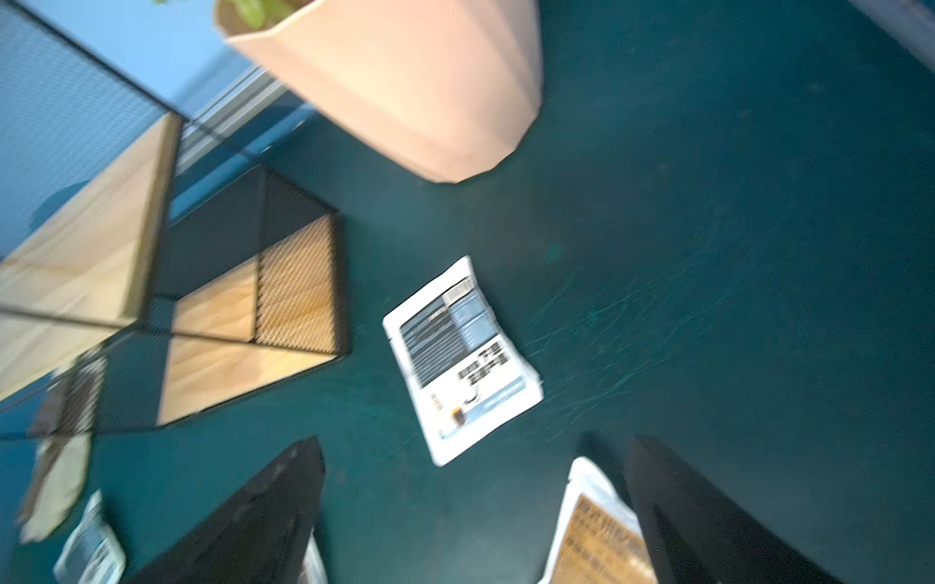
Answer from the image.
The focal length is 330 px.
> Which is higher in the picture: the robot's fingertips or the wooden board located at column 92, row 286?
The wooden board located at column 92, row 286 is higher in the picture.
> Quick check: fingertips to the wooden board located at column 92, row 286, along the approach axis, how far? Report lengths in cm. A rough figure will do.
The approach-axis offset between the TCP and the wooden board located at column 92, row 286 is 13 cm.
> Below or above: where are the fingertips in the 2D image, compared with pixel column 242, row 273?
In the 2D image, the fingertips are below pixel column 242, row 273.
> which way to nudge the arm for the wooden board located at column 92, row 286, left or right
Relative to the gripper, the wooden board located at column 92, row 286 is on the left.
